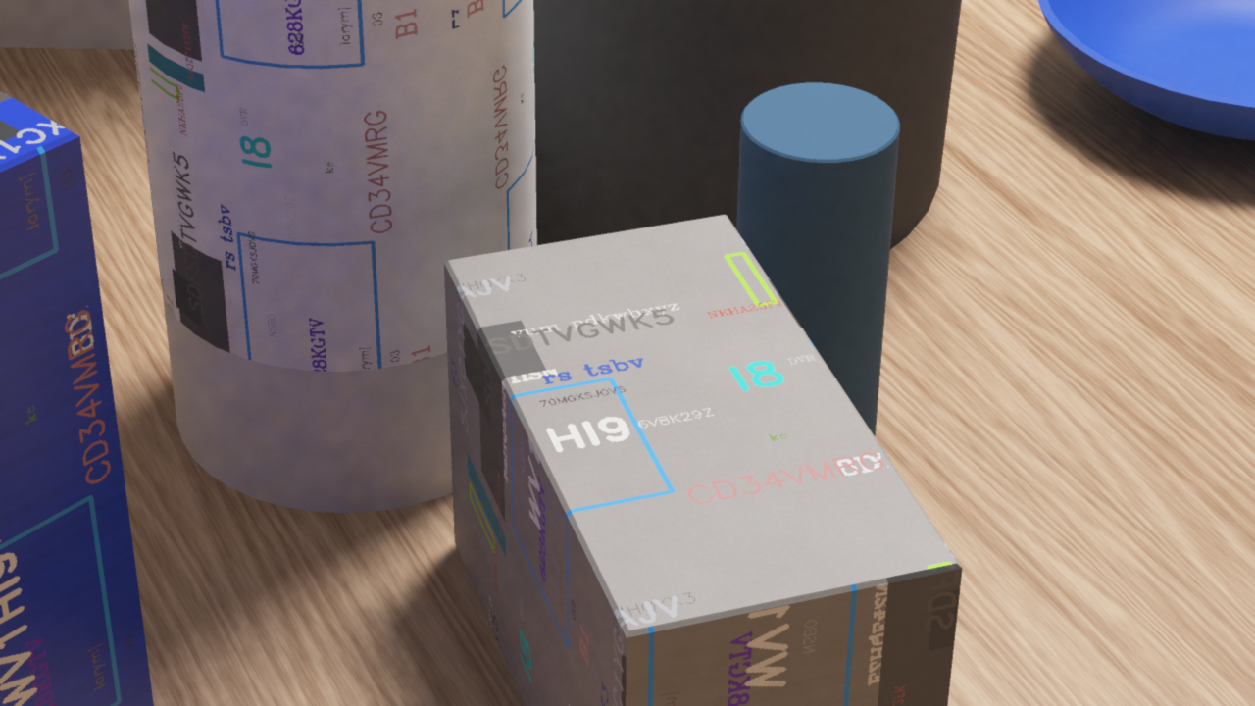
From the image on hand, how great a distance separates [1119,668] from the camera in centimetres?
55.4

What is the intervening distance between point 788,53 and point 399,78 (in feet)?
0.42

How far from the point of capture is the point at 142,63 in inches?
21.90

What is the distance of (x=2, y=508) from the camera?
43.4cm

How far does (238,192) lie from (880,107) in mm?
145

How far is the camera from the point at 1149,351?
652mm

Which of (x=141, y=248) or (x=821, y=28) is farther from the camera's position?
(x=141, y=248)

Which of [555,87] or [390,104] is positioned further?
[555,87]

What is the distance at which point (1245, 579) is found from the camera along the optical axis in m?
0.58

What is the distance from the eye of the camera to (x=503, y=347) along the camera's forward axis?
0.52 meters

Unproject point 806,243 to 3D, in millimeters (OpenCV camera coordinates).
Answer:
(40, -24, 573)

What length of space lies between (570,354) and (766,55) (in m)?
0.14

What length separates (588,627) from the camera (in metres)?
0.47

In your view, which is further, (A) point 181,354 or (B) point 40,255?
(A) point 181,354

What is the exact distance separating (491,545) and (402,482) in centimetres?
5.4

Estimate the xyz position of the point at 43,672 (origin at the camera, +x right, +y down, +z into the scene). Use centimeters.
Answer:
(-10.3, 5.7, 45.7)

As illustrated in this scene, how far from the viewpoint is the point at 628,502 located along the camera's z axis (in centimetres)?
47.5

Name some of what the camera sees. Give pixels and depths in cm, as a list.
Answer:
- cylinder (825, 219): 56.9 cm
